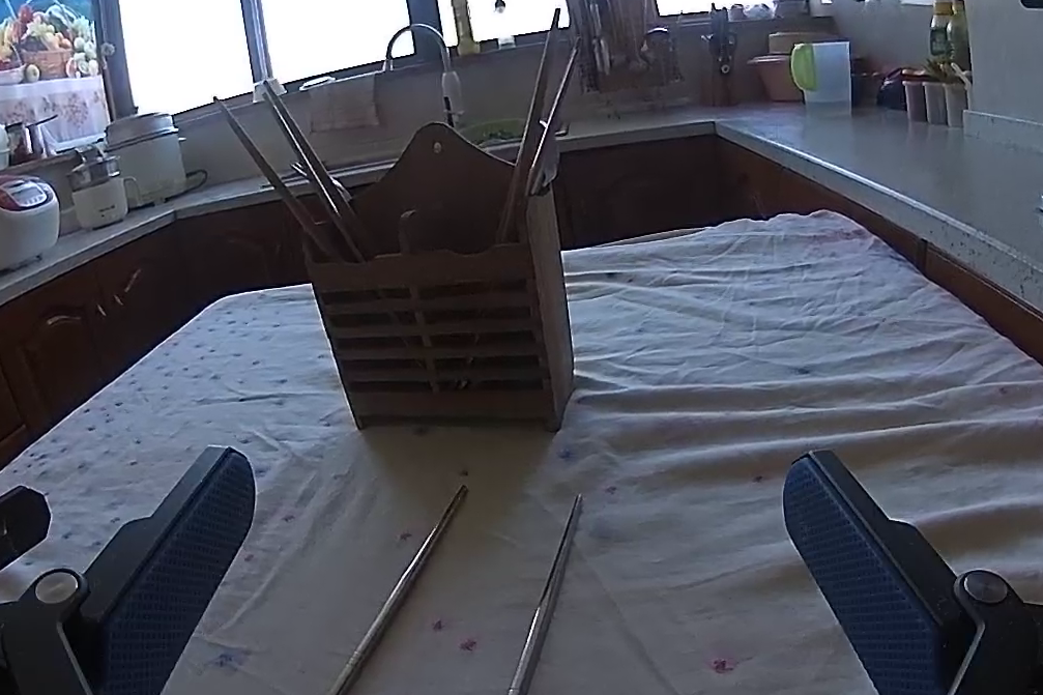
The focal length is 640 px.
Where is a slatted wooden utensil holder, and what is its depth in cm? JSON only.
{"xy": [452, 329], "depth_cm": 37.1}
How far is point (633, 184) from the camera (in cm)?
143.9
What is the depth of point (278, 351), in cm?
56.9
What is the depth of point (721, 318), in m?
0.481
